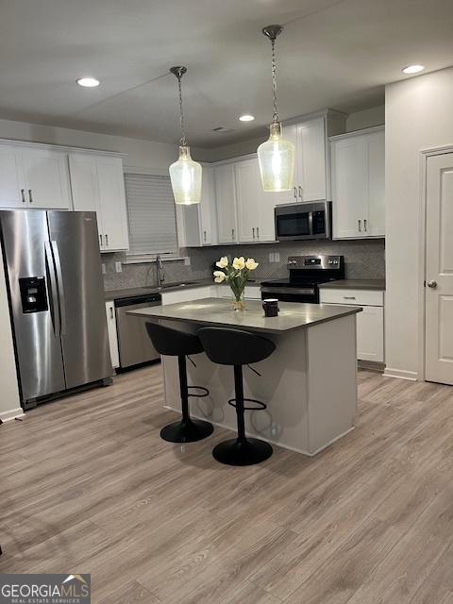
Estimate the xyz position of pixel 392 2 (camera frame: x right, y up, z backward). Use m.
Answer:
(0.93, 1.69, -2.55)

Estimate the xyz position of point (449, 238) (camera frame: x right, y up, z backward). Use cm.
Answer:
(191, 55, -389)

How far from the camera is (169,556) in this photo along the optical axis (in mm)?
2068

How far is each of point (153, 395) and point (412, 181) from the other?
3.08 metres

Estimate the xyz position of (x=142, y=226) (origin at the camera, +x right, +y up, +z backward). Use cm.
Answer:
(-107, 95, -573)

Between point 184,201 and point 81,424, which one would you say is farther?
point 81,424

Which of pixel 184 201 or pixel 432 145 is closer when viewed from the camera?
pixel 184 201

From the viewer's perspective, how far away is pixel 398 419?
3.39m

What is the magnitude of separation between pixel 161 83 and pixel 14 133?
1.85 metres

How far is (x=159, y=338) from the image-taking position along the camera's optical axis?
10.3 feet

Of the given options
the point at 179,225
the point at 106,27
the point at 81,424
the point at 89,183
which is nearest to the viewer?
the point at 106,27

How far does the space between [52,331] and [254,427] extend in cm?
216

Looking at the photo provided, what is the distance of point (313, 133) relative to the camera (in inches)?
192

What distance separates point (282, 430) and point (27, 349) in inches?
96.1

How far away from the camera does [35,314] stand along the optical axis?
410cm

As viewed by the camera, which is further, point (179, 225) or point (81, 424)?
point (179, 225)

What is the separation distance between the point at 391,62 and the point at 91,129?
3164 millimetres

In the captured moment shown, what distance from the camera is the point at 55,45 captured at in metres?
2.88

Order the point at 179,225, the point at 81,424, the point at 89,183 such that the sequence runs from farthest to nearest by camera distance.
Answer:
1. the point at 179,225
2. the point at 89,183
3. the point at 81,424

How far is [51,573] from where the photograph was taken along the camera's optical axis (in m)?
2.00

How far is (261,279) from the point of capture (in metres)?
5.93

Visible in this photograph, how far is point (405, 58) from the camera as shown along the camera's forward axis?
3.40m

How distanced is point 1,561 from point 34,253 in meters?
2.64
